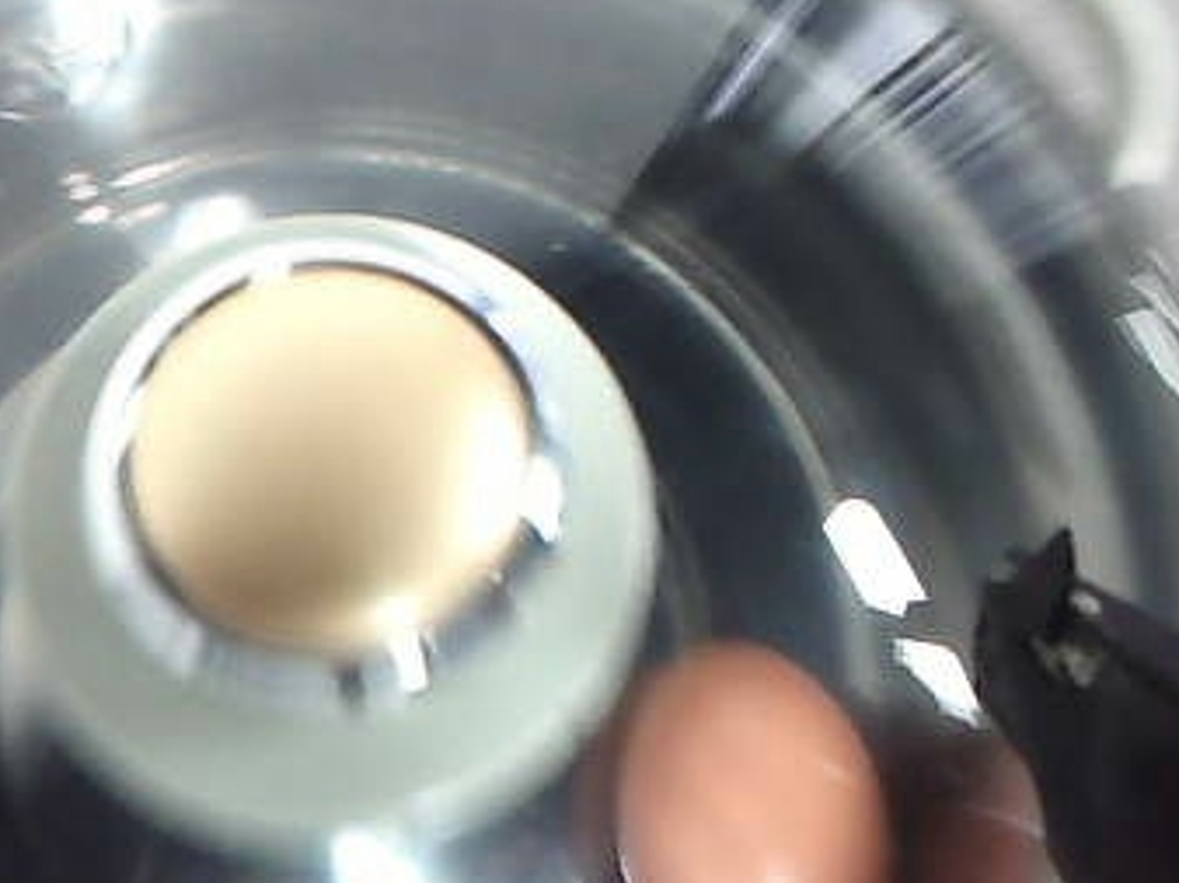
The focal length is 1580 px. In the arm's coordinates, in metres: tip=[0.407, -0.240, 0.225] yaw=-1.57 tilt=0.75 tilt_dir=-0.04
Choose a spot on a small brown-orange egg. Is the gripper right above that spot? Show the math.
Small brown-orange egg: at (755, 825)
Where the gripper would land: (450, 658)
Error right in the image ≈ 0.050 m
Error up in the image ≈ -0.008 m
Image right, in the arm's axes = (cos(yaw), sin(yaw)) = (cos(-1.57), sin(-1.57)) = (0.001, -1.000)
Image up, in the arm's axes = (-sin(yaw), cos(yaw)) = (1.000, 0.001)
Move = error right × image right + error up × image up = 0.050 × (0.001, -1.000) + (-0.008) × (1.000, 0.001) = (-0.008, -0.050) m
New position = tip + move = (0.407, -0.240) + (-0.008, -0.050) = (0.399, -0.290) m
Length of the move = √((-0.008)² + (-0.050)²) = 0.051 m
Lined up (within 0.02 m)? 0.051 ≥ 0.02, so no
